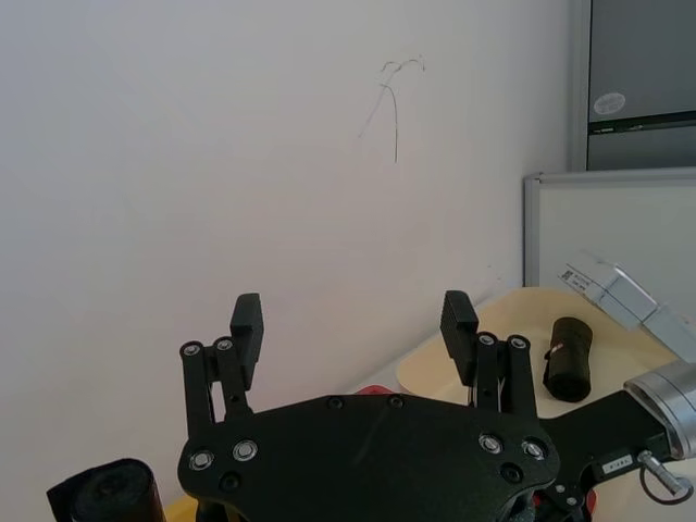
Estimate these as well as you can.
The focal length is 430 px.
<question>Pixel (385, 236) vs pixel (137, 257): how much deeper into the scene is the first (cm)? Answer in JSON.</question>
<answer>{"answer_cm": 25.0}</answer>
<question>Need depth of pixel (100, 110) from the camera. [cm] Answer in JSON.</question>
<answer>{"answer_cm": 33.0}</answer>
<question>Would you say pixel (324, 40) or pixel (511, 63) is farther from the camera? Answer in JSON.</question>
<answer>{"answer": "pixel (511, 63)"}</answer>
<question>Estimate, in the real 3D scene, the distance from pixel (385, 236) to pixel (539, 48). [cm] Answer in JSON.</question>
<answer>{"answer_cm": 64.0}</answer>
<question>Does pixel (504, 174) lie beyond 60 centimetres of the camera? Answer in JSON.</question>
<answer>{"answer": true}</answer>
<question>Checking: how far is pixel (539, 48) from my camera right now (cm)? Answer in JSON.</question>
<answer>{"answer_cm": 92.1}</answer>
